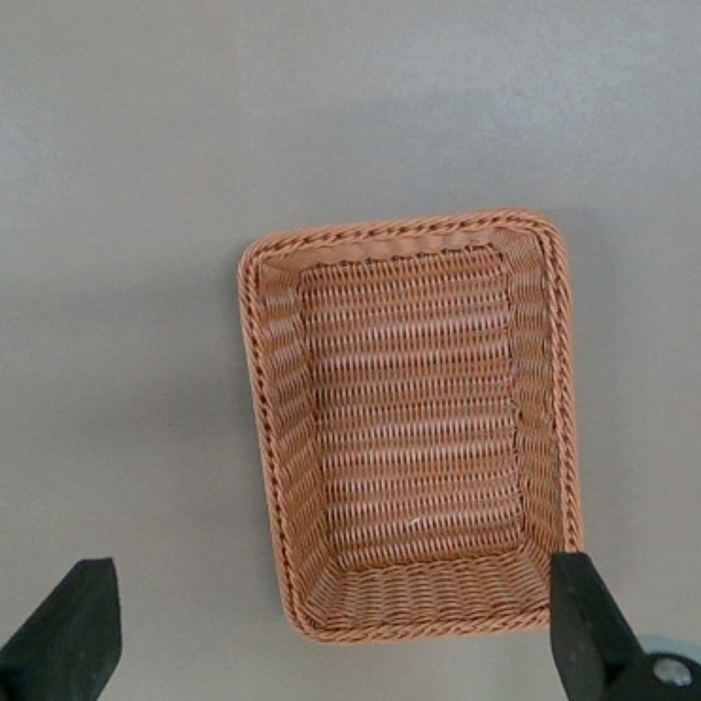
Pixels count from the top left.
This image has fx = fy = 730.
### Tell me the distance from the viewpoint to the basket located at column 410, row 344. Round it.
24in.

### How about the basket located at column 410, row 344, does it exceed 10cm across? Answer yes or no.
Yes.

